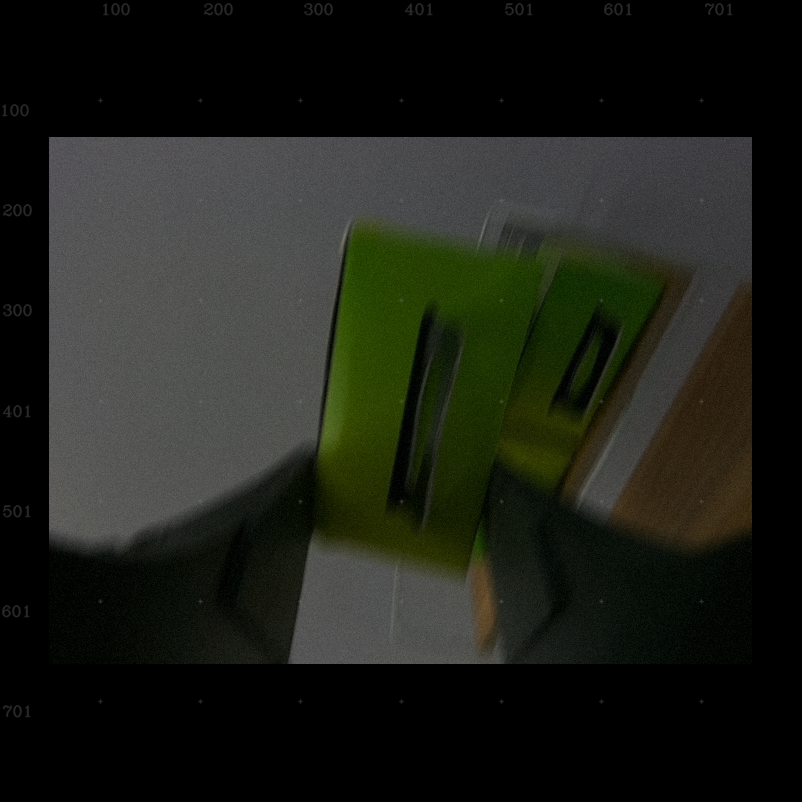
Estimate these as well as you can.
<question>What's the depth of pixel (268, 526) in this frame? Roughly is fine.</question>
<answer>~93 mm</answer>
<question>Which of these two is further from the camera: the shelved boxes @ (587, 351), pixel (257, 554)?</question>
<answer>the shelved boxes @ (587, 351)</answer>
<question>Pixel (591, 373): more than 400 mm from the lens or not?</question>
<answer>nope</answer>
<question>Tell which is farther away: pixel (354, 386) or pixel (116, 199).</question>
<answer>pixel (116, 199)</answer>
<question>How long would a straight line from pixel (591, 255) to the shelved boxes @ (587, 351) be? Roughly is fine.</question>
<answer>~50 mm</answer>
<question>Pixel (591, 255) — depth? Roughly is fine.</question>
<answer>~220 mm</answer>
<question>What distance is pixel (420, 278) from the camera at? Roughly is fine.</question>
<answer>~111 mm</answer>
